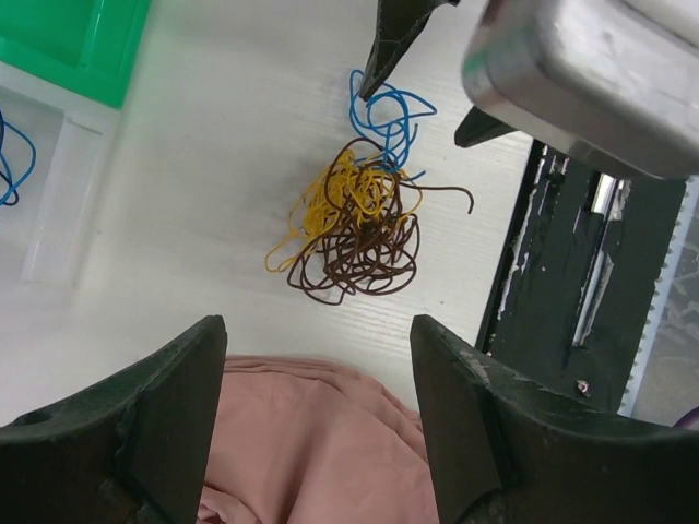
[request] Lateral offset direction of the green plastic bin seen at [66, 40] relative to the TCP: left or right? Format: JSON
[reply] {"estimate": "left"}
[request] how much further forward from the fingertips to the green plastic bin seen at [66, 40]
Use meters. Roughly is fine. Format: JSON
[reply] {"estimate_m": 0.21}
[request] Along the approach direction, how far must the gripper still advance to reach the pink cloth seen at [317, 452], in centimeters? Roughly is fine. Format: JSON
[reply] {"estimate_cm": 2}
